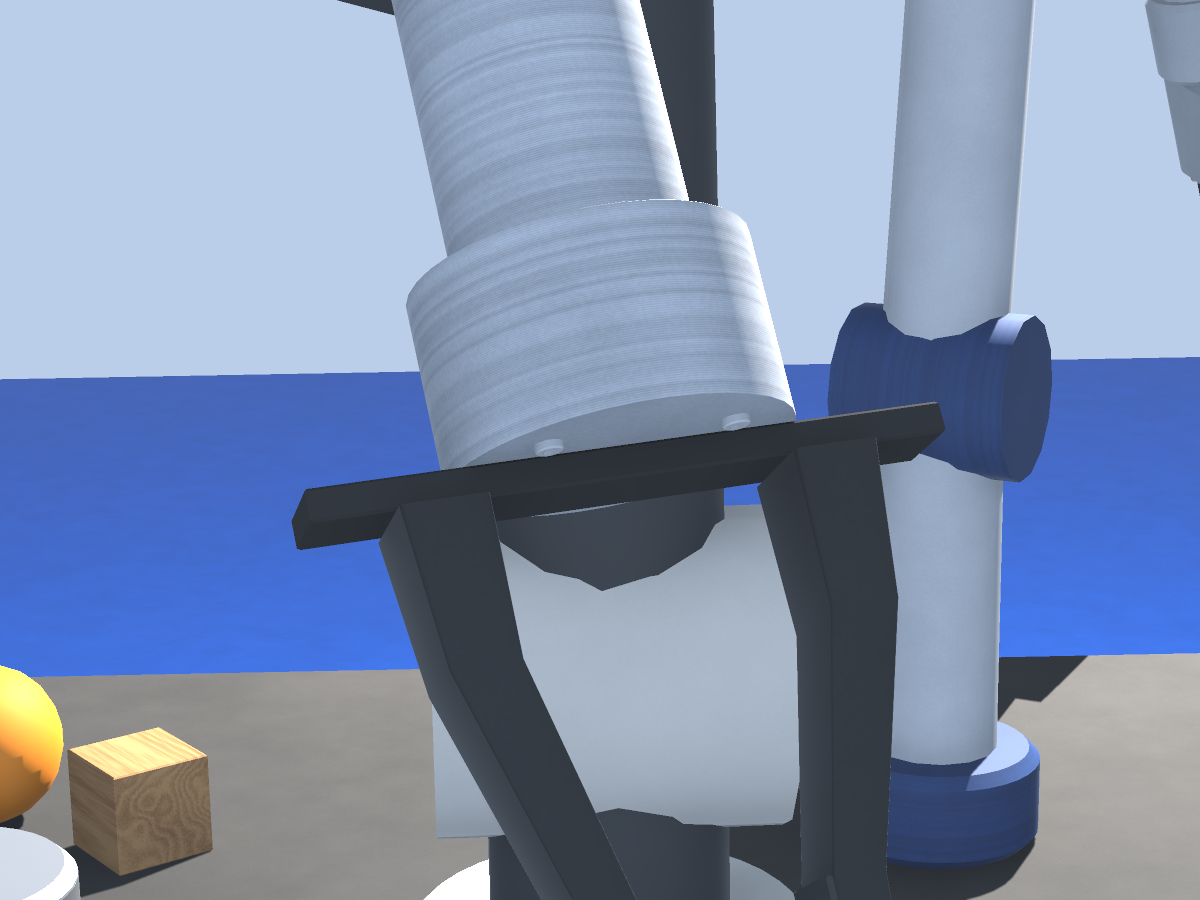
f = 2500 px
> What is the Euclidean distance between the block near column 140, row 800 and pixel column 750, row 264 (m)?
0.522
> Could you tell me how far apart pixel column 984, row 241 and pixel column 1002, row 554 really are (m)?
3.170
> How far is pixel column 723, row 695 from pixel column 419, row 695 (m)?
0.387
